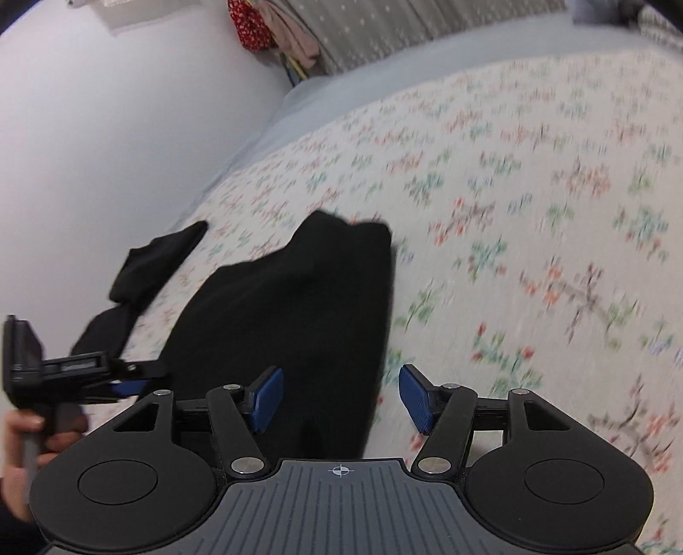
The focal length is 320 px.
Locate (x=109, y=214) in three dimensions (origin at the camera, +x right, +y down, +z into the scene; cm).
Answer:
(-119.8, -42.0, 127.9)

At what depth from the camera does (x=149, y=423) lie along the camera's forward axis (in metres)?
0.07

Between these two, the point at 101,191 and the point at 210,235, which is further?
the point at 101,191

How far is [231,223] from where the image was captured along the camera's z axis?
23.01 inches

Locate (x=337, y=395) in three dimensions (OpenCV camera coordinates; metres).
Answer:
(-0.005, 0.062, 0.200)

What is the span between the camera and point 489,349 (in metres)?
0.17

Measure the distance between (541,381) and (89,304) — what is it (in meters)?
1.70

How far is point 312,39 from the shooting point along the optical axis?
1779 millimetres

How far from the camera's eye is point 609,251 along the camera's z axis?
158mm

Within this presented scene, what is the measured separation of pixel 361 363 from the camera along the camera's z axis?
21.1 centimetres

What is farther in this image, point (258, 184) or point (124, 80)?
point (124, 80)

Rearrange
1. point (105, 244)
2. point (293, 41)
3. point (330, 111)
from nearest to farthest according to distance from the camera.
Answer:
point (330, 111) → point (105, 244) → point (293, 41)

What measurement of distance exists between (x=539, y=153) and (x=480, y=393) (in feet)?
0.79

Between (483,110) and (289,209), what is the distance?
314 mm

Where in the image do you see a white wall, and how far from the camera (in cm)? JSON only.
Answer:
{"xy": [106, 127], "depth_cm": 120.0}

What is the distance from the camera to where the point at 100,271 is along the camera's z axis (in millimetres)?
1253

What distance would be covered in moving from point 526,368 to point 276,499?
15.2 cm

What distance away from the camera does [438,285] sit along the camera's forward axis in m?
0.23
